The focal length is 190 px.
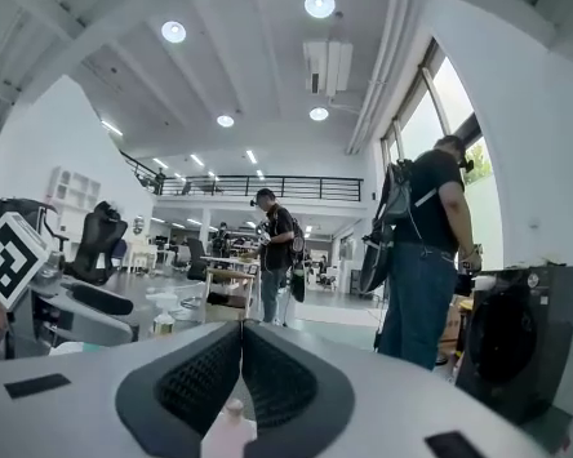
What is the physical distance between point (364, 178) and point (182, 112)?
696.5cm

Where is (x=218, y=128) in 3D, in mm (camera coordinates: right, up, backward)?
(-2474, 3883, -6525)

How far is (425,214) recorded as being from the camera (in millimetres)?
998

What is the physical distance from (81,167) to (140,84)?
3.966 meters

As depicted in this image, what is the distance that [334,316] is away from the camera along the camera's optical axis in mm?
3153

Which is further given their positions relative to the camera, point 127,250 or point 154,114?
point 154,114

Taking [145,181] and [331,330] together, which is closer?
[331,330]

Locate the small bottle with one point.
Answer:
(222, 436)

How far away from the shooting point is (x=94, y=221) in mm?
1243

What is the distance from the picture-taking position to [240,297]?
169.1cm

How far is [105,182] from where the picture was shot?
2.932m

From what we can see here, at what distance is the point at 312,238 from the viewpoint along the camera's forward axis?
26.271 ft

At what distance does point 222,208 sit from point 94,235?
5.329 metres

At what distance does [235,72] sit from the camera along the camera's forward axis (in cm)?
455.7

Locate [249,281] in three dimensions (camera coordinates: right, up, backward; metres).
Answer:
(-0.283, -0.424, -1.492)

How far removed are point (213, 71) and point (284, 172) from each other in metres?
4.127

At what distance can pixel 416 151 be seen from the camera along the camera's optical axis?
12.968 feet

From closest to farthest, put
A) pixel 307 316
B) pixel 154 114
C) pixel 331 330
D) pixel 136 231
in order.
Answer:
pixel 331 330 < pixel 307 316 < pixel 136 231 < pixel 154 114
